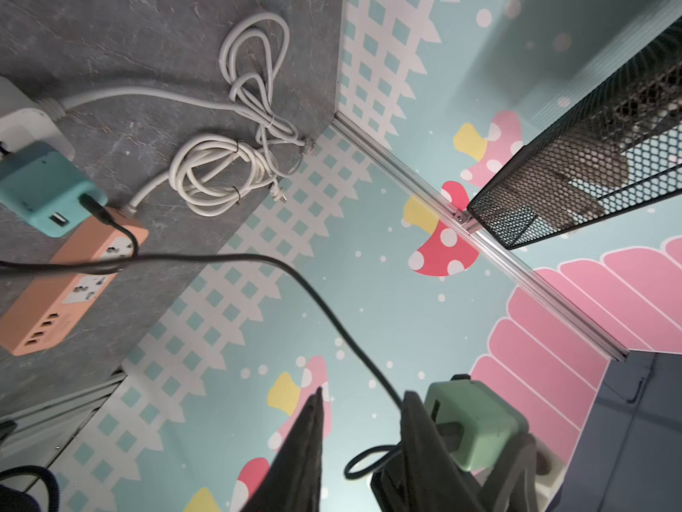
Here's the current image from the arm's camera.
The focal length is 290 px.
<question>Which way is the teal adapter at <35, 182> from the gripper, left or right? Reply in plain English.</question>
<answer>Horizontally, the teal adapter at <35, 182> is offset from the gripper to the left.</answer>
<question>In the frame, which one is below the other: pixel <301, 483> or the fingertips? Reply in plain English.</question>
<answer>Pixel <301, 483> appears below the fingertips in the frame.</answer>
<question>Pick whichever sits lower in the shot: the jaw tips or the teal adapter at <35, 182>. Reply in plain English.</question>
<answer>The jaw tips are lower in the shot.</answer>
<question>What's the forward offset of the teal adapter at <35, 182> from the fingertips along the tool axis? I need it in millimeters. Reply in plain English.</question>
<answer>Along the gripper's pointing direction, the teal adapter at <35, 182> lies ahead of the fingertips by 109mm.</answer>
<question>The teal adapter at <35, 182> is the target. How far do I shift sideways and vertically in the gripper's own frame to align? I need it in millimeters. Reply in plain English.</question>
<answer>The alignment correction needed for the teal adapter at <35, 182> in the gripper frame is 196mm to the left and 43mm up.</answer>
